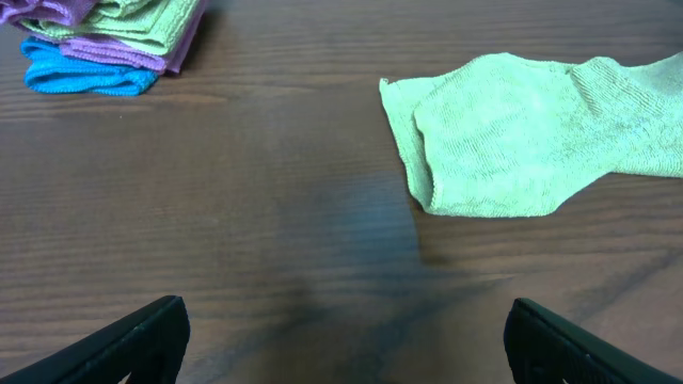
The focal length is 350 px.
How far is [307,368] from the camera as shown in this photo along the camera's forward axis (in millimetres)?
173

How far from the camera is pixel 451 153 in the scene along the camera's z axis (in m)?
0.237

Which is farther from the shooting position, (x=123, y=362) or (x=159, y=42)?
(x=159, y=42)

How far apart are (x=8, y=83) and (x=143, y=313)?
34.8 centimetres

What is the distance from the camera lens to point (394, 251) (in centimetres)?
20.9

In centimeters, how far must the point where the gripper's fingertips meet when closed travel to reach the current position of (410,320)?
10.3

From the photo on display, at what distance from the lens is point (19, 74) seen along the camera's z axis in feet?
0.995

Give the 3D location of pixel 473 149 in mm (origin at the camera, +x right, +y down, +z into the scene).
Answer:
(89, -30, 238)

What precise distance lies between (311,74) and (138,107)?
0.145m

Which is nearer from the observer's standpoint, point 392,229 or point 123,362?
point 123,362

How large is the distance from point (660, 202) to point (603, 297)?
90 millimetres

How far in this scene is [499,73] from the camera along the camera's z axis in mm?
268

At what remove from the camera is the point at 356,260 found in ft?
0.673

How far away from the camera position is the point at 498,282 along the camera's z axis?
0.197 metres

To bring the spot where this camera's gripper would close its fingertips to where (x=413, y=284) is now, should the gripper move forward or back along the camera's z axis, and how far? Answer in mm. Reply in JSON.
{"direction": "forward", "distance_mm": 102}

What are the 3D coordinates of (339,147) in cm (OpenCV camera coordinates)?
(-0.3, -3.3, 25.5)

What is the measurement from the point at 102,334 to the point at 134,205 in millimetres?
183

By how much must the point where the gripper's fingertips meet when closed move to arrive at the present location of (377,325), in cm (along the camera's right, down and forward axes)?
(1.9, 3.7, 8.9)

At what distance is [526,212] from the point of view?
21.9cm

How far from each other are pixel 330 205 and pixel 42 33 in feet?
0.794

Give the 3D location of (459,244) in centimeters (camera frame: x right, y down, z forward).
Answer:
(7.0, 3.1, 21.1)

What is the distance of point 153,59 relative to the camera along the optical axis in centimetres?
27.2

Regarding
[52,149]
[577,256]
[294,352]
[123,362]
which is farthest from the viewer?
[52,149]

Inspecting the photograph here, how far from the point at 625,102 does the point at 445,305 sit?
0.232m

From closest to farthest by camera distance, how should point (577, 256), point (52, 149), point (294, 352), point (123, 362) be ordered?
point (123, 362) < point (294, 352) < point (577, 256) < point (52, 149)

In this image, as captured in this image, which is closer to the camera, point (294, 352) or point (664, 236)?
point (294, 352)

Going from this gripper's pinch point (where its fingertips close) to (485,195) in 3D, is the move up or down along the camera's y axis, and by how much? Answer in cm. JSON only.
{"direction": "up", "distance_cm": 3.2}
